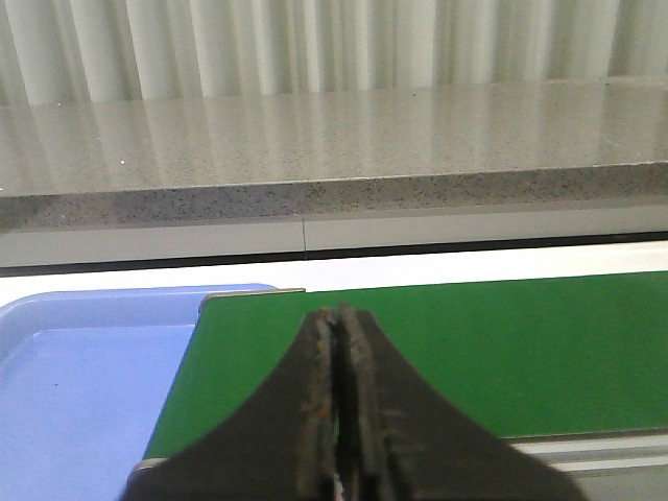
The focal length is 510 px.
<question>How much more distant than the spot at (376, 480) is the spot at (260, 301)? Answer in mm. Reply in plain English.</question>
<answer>Seen from the camera, the spot at (260, 301) lies further off than the spot at (376, 480) by about 311 mm.</answer>
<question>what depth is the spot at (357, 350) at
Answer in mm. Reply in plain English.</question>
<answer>Relative to the camera, the spot at (357, 350) sits at a depth of 92 mm.</answer>
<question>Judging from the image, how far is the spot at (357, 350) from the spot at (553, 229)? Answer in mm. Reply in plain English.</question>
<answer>A straight line from the spot at (357, 350) to the spot at (553, 229) would be 557 mm long.</answer>
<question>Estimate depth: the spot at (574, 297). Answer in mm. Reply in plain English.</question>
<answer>The depth at the spot at (574, 297) is 362 mm.</answer>
